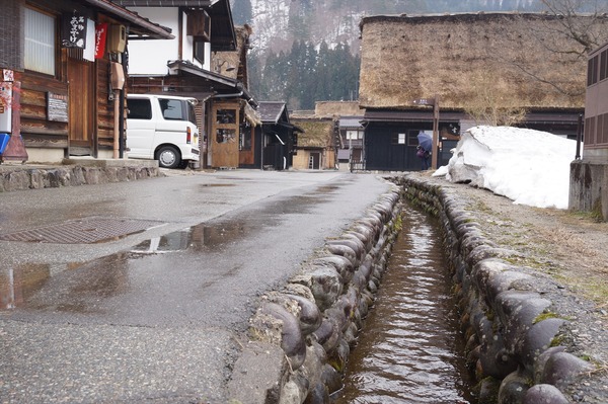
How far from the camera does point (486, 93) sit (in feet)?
78.5

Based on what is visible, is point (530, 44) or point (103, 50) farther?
point (530, 44)

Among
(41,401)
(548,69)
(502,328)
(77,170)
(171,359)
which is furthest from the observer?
(548,69)

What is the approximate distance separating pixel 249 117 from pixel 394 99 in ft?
30.6

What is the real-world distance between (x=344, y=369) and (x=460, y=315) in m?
1.66

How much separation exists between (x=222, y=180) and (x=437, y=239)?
489 centimetres

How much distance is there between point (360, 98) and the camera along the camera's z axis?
28812 millimetres

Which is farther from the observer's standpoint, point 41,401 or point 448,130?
point 448,130

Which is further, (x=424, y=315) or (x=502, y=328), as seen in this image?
(x=424, y=315)

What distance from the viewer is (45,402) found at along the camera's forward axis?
1.53 metres

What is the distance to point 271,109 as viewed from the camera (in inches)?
1251

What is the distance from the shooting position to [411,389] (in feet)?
11.3

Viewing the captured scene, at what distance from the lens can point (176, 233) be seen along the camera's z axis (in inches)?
175

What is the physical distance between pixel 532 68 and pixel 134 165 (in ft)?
79.6

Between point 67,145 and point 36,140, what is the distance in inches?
37.3

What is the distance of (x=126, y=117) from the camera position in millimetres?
13180

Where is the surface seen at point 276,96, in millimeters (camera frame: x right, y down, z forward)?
(-3855, -14578, 77375)

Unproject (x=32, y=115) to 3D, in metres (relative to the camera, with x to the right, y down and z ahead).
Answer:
(-4.65, -1.48, 9.60)

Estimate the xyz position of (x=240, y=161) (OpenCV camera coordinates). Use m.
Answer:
(-3.09, -1.98, 27.28)

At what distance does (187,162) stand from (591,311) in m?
13.9

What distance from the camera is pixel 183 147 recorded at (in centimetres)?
1509

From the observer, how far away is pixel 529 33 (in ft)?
92.3

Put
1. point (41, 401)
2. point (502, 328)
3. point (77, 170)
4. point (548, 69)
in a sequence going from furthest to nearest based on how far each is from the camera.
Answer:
point (548, 69) → point (77, 170) → point (502, 328) → point (41, 401)
